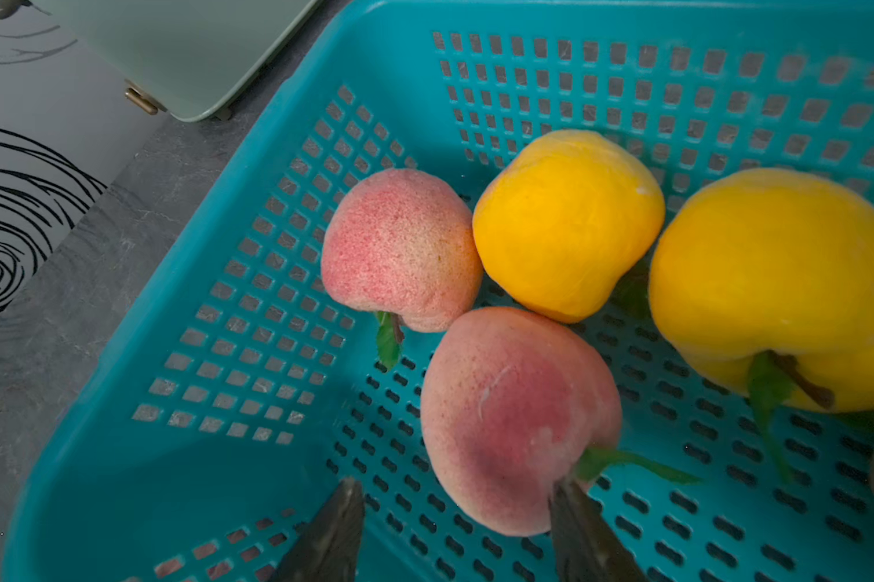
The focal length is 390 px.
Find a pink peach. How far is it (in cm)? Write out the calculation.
Pixel: (512, 413)
Edges: (447, 493), (574, 333)
Size in the image = √((574 − 447)² + (493 − 333)²) = 204 px
Actual size ≈ 6.8 cm
Distance = focal length × actual size / size in the image = 390 × 6.8 / 204 = 13.0 cm
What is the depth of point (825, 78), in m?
0.123
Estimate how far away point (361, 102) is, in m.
0.209
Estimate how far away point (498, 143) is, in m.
0.221
